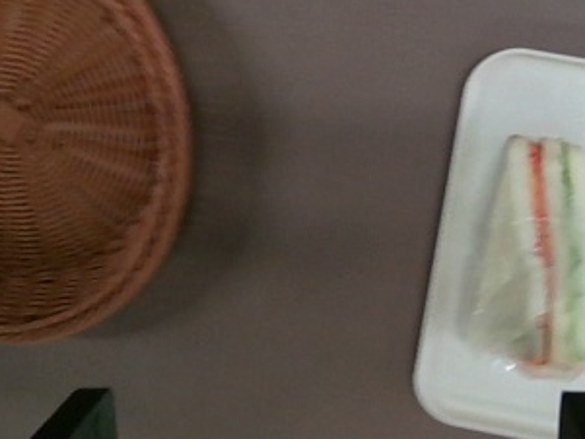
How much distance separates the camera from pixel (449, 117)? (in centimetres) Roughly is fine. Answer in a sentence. The distance between the lens and pixel (449, 117) is 48 centimetres.
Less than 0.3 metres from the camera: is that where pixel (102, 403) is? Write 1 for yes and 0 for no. 1
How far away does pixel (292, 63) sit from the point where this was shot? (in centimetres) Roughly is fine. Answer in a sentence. The depth of pixel (292, 63) is 50 centimetres.
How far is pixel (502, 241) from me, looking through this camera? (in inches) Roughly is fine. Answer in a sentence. From the viewpoint of this photo, pixel (502, 241) is 18 inches away.
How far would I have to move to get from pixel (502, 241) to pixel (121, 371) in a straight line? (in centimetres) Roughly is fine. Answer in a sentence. The direct distance between pixel (502, 241) and pixel (121, 371) works out to 31 centimetres.
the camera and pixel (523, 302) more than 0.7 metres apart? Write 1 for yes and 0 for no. 0
